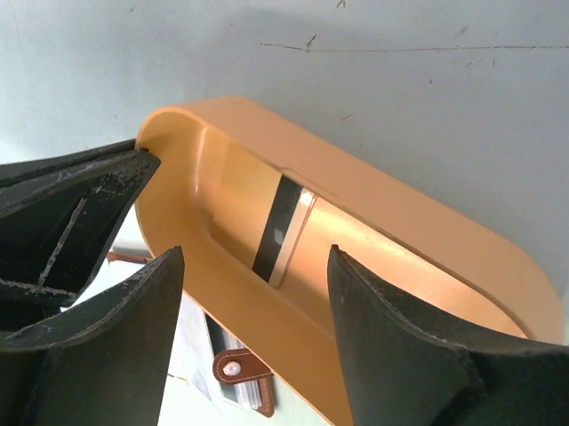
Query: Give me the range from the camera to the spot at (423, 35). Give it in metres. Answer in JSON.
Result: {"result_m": 0.147}
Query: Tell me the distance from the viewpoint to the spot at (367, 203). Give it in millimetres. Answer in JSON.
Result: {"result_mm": 130}
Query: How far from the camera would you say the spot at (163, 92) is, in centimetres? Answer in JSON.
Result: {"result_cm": 23.2}
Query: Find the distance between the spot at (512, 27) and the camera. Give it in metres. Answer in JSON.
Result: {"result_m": 0.132}
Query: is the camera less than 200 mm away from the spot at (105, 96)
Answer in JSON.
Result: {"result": false}
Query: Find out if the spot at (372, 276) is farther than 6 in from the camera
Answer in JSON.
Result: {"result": false}
